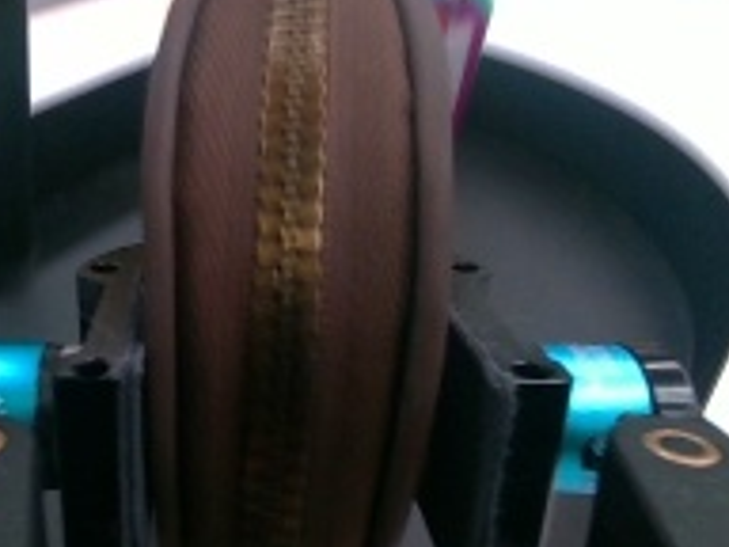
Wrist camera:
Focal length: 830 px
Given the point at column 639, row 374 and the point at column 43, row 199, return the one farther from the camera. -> The point at column 43, row 199
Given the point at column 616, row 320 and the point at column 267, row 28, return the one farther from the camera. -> The point at column 616, row 320
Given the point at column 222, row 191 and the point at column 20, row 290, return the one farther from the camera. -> The point at column 20, row 290
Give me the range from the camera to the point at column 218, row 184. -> 7.6cm
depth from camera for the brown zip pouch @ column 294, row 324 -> 7.5cm
